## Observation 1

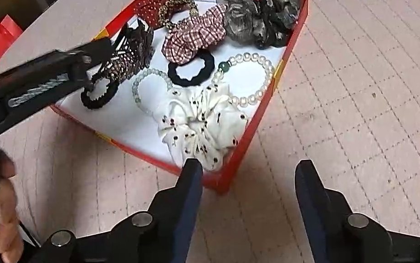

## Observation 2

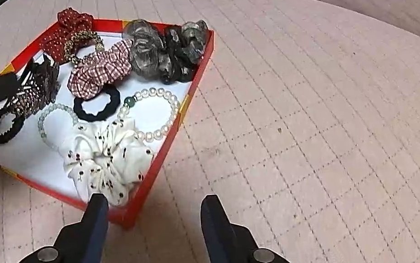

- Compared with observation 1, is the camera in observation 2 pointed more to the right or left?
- right
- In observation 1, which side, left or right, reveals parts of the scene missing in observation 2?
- left
